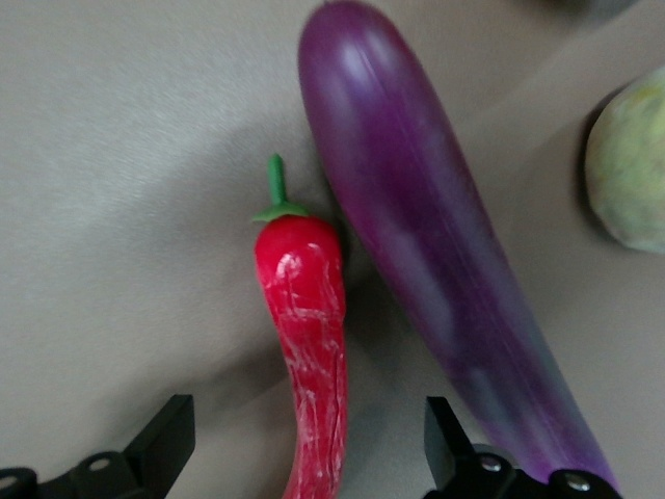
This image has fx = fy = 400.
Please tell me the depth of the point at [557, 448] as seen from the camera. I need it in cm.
Depth: 15.1 cm.
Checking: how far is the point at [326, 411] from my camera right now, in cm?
The depth is 13.6 cm.
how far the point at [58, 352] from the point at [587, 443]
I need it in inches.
My estimate is 7.9 in.
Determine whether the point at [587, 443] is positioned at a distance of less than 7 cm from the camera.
No
